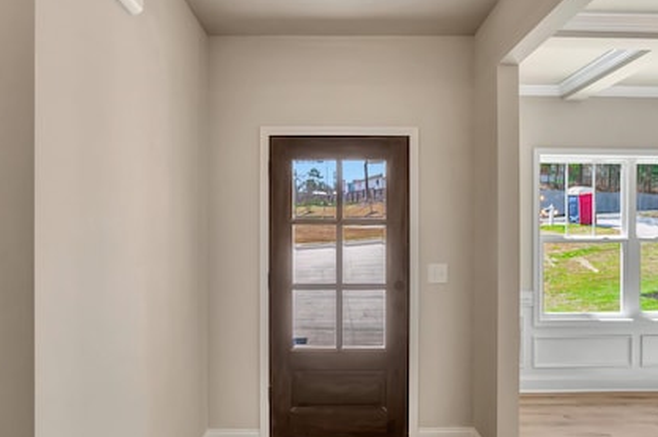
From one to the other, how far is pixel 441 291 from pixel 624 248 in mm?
2500

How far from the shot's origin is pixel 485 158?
3.29 meters

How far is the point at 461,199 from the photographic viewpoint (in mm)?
3570

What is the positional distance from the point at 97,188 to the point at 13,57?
54cm

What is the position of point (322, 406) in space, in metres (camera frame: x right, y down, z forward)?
(-0.04, 1.24, 3.54)

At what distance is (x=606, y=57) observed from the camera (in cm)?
400

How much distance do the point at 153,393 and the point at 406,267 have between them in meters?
1.76

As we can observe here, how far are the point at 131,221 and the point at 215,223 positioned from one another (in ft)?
4.36

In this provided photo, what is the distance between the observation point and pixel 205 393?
11.5ft

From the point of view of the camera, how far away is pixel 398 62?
357cm

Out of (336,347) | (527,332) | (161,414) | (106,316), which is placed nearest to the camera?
(106,316)

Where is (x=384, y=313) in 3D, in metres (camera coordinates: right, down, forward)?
(0.37, 0.63, 3.55)

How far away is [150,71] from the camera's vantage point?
249 centimetres

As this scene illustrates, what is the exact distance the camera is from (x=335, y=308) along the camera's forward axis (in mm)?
3553

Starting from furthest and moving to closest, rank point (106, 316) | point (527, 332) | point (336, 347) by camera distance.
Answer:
point (527, 332) > point (336, 347) > point (106, 316)

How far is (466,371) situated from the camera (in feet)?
11.7

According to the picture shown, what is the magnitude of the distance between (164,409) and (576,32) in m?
3.17

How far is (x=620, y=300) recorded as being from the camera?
16.4 ft

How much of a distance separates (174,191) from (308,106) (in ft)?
3.78

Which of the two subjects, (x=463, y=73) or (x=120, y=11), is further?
(x=463, y=73)

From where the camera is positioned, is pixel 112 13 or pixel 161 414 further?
pixel 161 414

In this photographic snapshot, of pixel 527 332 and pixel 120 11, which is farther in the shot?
pixel 527 332

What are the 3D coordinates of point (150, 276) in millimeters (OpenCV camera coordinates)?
(-817, 269, 2479)
